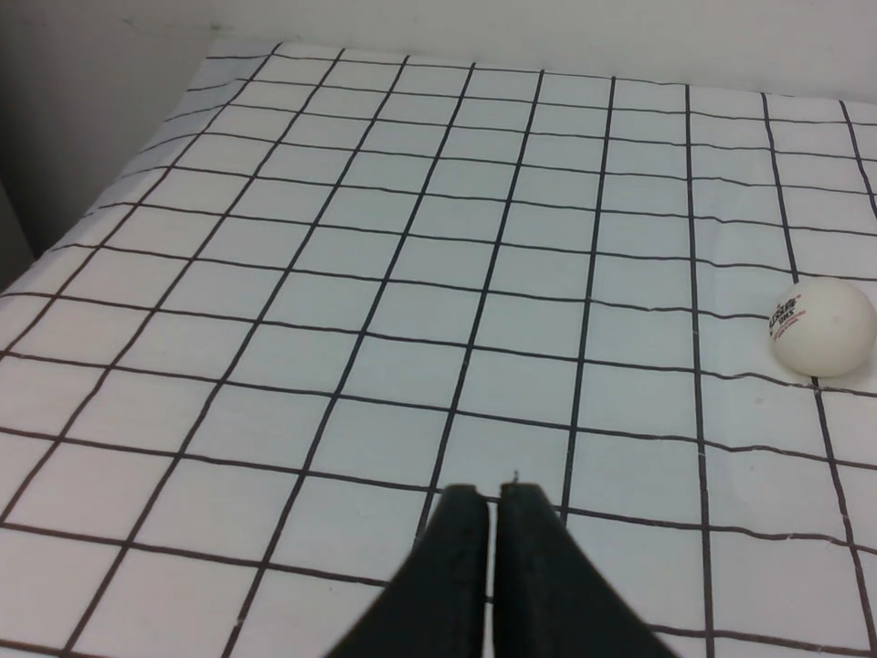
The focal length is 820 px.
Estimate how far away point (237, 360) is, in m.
0.342
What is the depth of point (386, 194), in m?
0.440
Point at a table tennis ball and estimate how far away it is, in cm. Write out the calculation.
Pixel: (824, 323)
Endpoints: (823, 278), (823, 376)
Size in pixels = 376 - 278 = 98 px
True size ~ 3.9 cm
Depth = focal length * true size / size in pixels = 820 * 3.9 / 98 = 32.6 cm
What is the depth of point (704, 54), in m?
0.537
